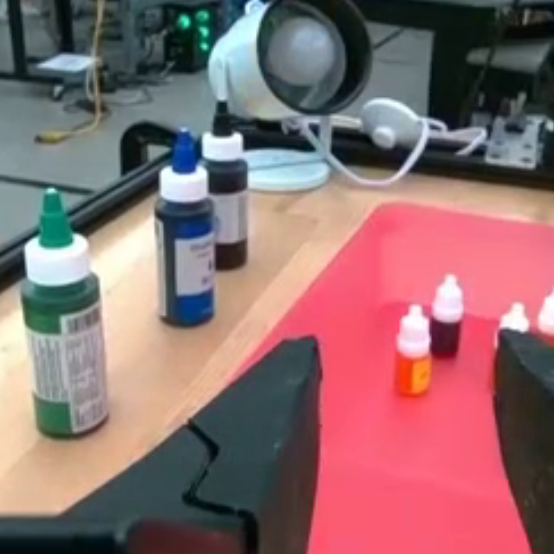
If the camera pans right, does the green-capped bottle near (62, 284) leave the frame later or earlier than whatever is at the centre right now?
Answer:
Earlier.
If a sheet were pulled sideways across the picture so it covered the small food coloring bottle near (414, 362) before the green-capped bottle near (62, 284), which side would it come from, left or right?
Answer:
Right.
